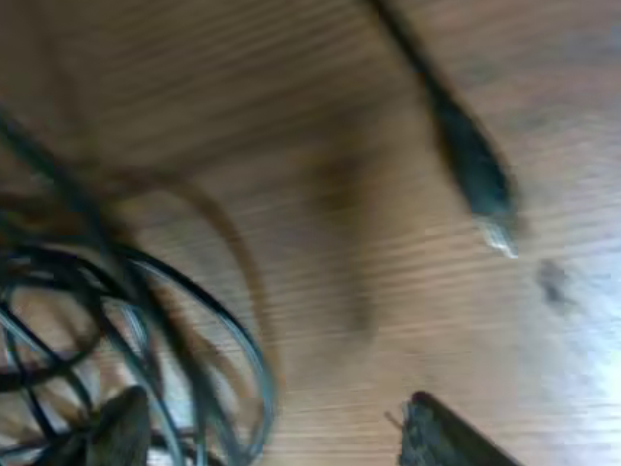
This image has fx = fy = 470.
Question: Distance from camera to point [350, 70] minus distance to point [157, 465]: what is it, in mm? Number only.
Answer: -52

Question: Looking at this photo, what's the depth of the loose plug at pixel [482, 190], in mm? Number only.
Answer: 99

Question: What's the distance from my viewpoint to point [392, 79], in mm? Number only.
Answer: 98

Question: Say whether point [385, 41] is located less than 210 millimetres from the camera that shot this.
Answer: Yep

